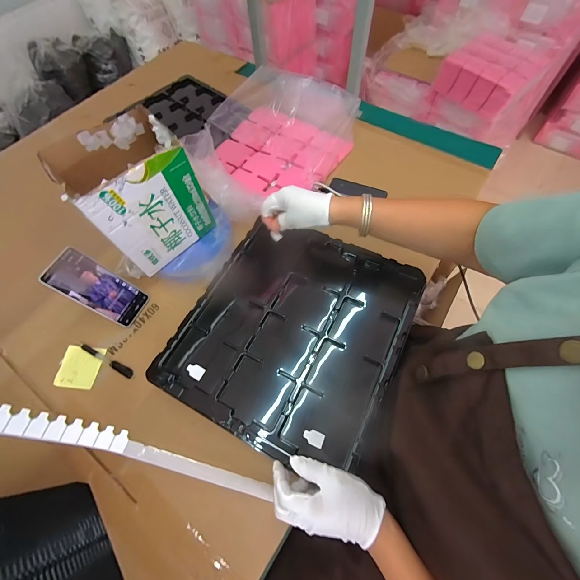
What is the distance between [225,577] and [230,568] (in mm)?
11

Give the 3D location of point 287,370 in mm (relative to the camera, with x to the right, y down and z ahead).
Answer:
(-3, 123, 435)

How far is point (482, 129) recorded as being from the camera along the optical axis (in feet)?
4.491

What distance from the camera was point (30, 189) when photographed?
0.699 m

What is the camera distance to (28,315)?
589mm

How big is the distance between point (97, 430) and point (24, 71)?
232.0cm

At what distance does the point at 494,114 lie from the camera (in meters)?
1.241

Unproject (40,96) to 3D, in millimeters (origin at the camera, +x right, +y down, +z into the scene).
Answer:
(-1380, -1068, 1562)

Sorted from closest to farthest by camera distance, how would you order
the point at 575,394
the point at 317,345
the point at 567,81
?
the point at 575,394, the point at 317,345, the point at 567,81

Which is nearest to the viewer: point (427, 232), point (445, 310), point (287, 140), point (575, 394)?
point (575, 394)

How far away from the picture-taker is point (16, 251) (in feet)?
2.099

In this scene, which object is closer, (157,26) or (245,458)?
(245,458)

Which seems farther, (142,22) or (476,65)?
(142,22)

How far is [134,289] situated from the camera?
56.1cm

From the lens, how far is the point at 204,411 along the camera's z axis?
0.412 m

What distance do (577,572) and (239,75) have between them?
122.0cm

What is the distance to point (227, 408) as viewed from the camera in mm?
412

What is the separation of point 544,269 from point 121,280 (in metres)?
0.635

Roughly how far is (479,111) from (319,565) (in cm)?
163.8

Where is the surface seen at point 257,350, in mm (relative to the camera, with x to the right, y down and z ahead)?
(-52, 97, 453)

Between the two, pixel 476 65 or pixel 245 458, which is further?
pixel 476 65

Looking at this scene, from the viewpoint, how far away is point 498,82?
1146 millimetres

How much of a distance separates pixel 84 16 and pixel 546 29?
2488mm
